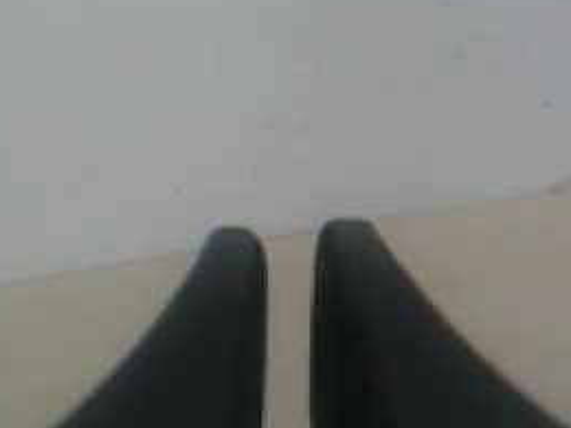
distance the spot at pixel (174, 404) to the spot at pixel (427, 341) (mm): 23
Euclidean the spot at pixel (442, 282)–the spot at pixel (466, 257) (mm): 33
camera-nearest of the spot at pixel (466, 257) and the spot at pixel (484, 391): spot at pixel (484, 391)
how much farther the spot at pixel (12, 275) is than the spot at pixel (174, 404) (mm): 621
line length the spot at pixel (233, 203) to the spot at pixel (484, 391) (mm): 633
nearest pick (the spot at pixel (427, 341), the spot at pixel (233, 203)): spot at pixel (427, 341)
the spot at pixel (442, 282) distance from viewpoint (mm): 655
